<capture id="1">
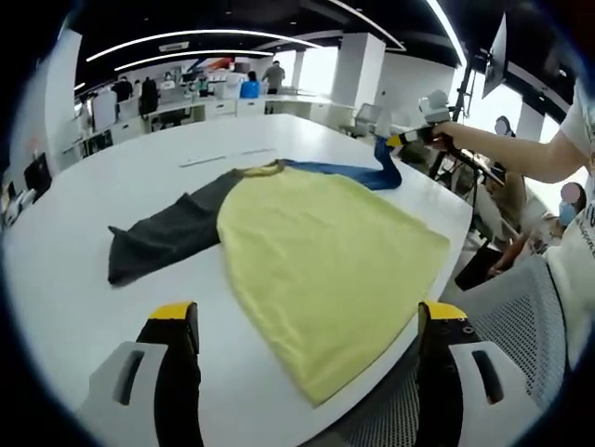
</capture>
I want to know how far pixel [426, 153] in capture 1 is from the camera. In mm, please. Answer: The depth is 2194 millimetres.
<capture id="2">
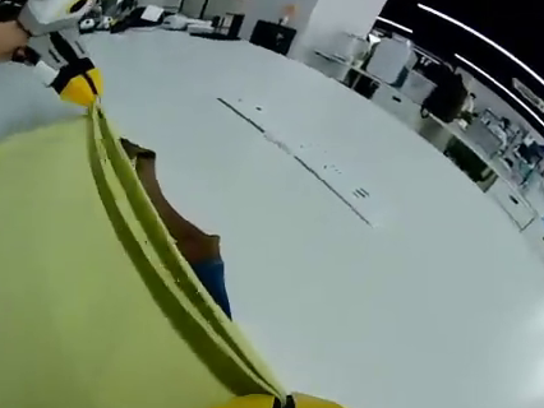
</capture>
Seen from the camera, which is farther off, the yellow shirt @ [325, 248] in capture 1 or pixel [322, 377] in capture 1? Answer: I think the yellow shirt @ [325, 248] in capture 1.
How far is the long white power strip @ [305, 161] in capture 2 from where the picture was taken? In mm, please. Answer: It's roughly 303 millimetres from the lens.
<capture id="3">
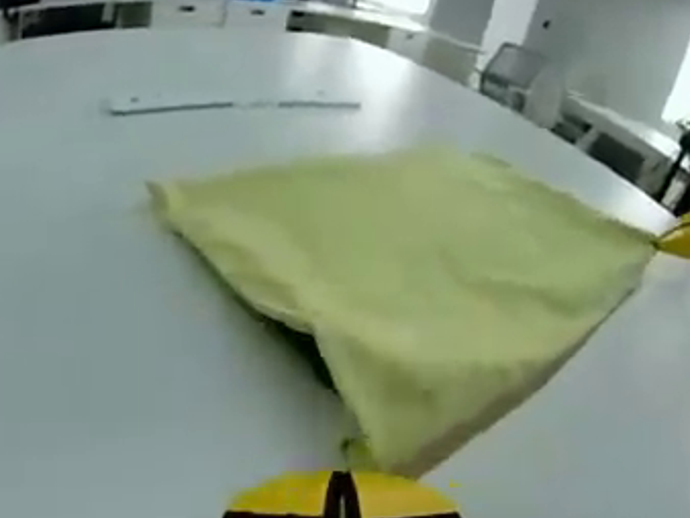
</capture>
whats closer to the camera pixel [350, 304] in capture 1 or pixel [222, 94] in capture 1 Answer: Pixel [350, 304] in capture 1 is closest.
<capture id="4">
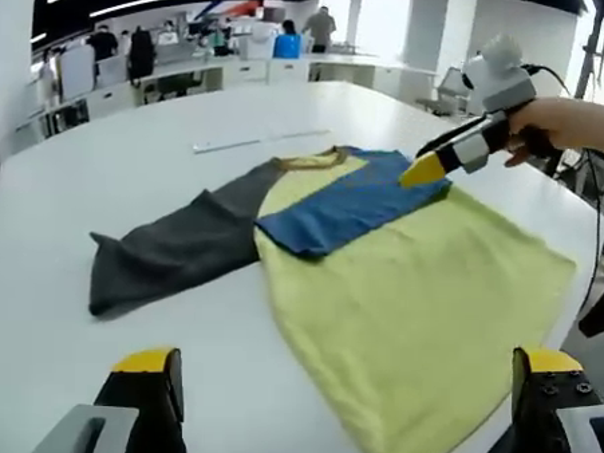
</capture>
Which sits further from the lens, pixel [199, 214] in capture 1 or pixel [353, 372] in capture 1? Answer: Pixel [199, 214] in capture 1 is the more distant one.
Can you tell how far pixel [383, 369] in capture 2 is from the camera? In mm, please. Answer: 135 millimetres, roughly.
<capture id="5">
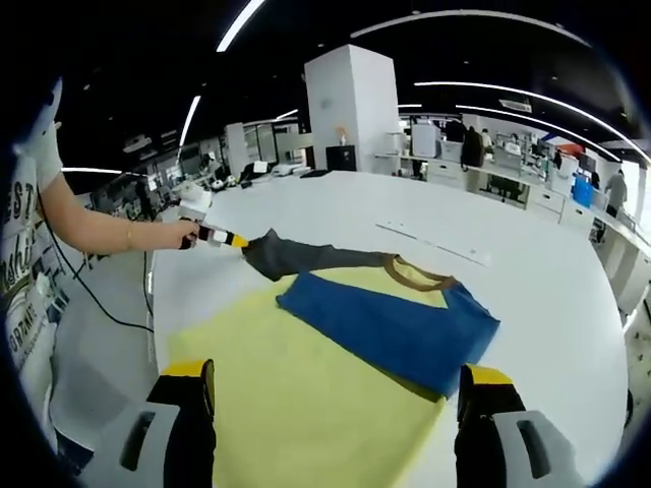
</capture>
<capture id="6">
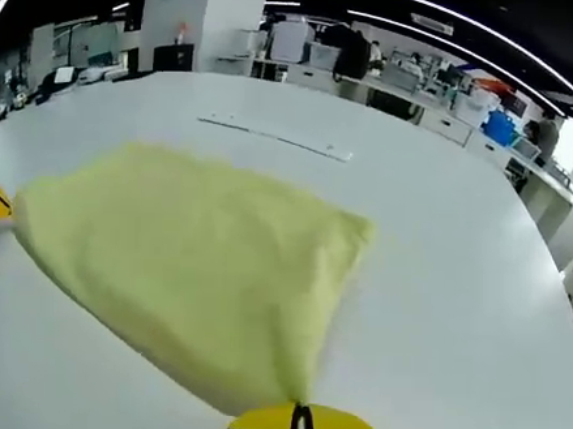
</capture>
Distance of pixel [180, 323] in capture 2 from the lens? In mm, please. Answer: That's 119 millimetres.
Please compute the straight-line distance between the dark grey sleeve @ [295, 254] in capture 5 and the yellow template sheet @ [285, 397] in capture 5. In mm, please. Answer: Roughly 303 millimetres in a straight line.
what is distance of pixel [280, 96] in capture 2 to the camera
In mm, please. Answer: That's 487 millimetres.
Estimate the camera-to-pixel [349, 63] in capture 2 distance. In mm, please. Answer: Close to 2097 millimetres.
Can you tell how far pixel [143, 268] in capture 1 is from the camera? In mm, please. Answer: The camera is 193 millimetres from pixel [143, 268] in capture 1.
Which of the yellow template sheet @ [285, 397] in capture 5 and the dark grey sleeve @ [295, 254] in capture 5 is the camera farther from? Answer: The dark grey sleeve lies farther out.
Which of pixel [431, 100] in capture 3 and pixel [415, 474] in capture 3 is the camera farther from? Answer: Pixel [431, 100] in capture 3, by depth.
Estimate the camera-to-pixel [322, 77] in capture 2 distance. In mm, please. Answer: The depth is 846 millimetres.
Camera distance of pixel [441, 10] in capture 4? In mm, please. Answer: About 2945 millimetres from the camera.
